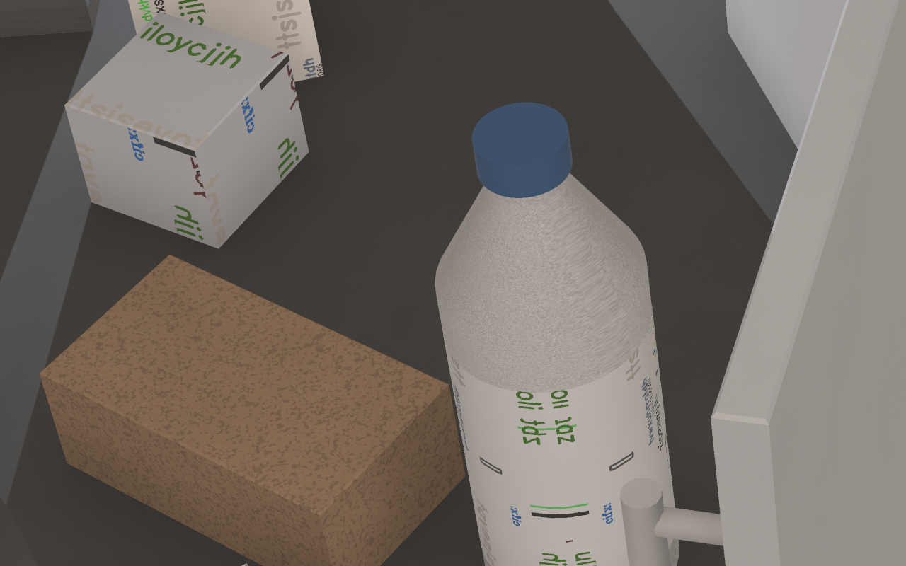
sensor-to-box at (194, 125) distance (centimetres) = 120.6
the bottle at (549, 352) depth (from camera) (centimetres) = 97.6
farther from viewpoint point (225, 317) vs point (20, 78) = point (20, 78)
point (257, 208) range from camera (centimetres) = 124.7
point (664, 373) camera depth (centimetres) = 115.2
point (277, 131) depth estimate (centimetres) = 124.2
point (607, 558) distance from viewpoint (centimetres) = 104.6
